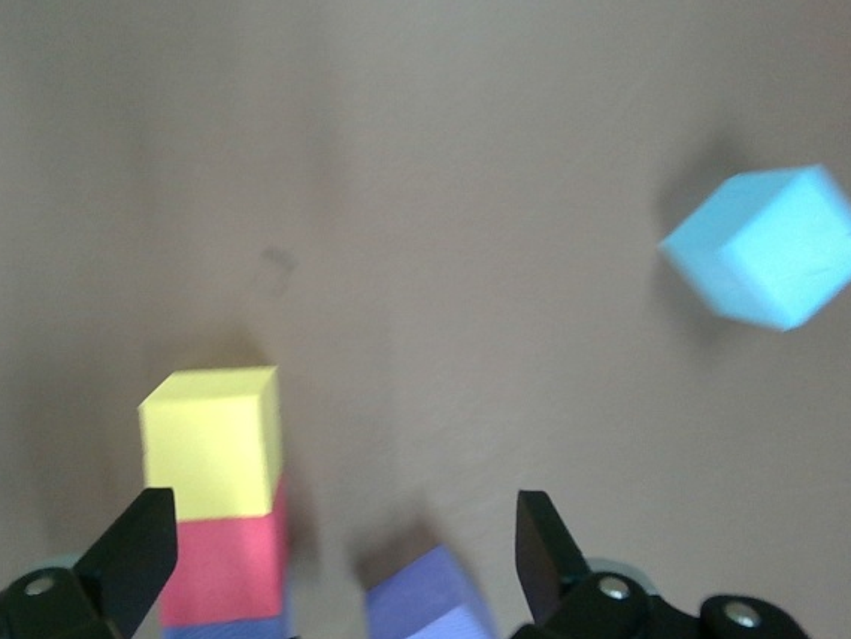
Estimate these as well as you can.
Whether the light blue cube located at column 768, row 247 is to the gripper's right. Answer yes or no.

yes

Give the lateral move that would center the gripper on the yellow block.

left: 7.3 cm

Operator here: in the gripper camera, should I jog up or down to aim at the light blue cube located at column 768, row 247?

up

